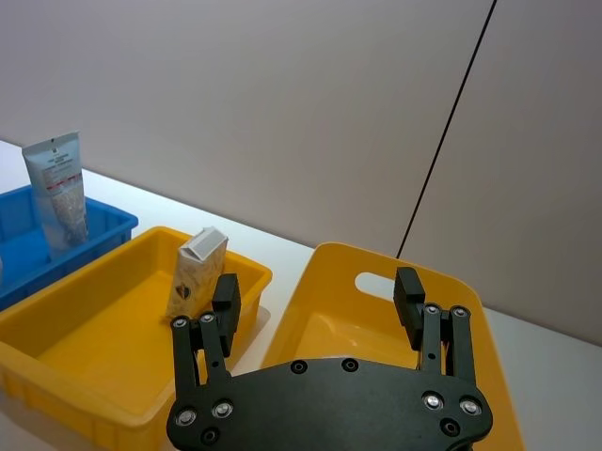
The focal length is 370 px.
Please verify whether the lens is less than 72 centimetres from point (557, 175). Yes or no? yes
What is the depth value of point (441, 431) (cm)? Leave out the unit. 9.7
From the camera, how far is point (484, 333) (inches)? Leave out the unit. 15.1
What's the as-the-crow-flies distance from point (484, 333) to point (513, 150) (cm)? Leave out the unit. 27.5
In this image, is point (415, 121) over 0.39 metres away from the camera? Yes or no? yes
